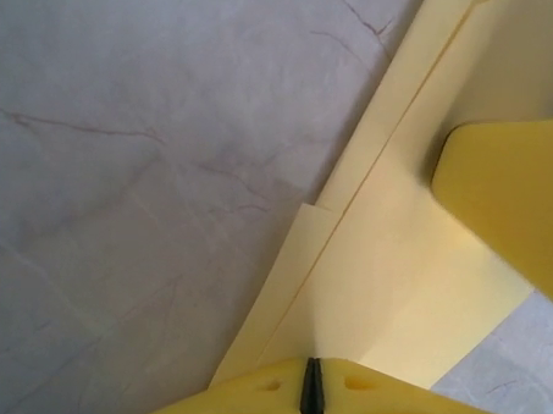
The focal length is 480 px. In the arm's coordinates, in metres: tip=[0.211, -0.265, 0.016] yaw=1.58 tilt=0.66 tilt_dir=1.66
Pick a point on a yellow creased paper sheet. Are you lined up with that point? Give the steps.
Yellow creased paper sheet: at (382, 285)
Where the gripper would land if lowered straight down: (305, 378)
Error right in the picture ≈ 0.019 m
Error up in the picture ≈ 0.015 m
Picture right, in the arm's axes = (cos(yaw), sin(yaw)) = (cos(1.58), sin(1.58)) = (-0.009, 1.000)
Picture up, in the arm's axes = (-sin(yaw), cos(yaw)) = (-1.000, -0.009)
Move = error right × picture right + error up × picture up = 0.019 × (-0.009, 1.000) + 0.015 × (-1.000, -0.009) = (-0.015, 0.019) m
Target = tip + move = (0.211, -0.265) + (-0.015, 0.019) = (0.196, -0.246) m
Length of the move = √((-0.015)² + 0.019²) = 0.024 m
Lined up (within 0.02 m)? 0.024 ≥ 0.02, so no
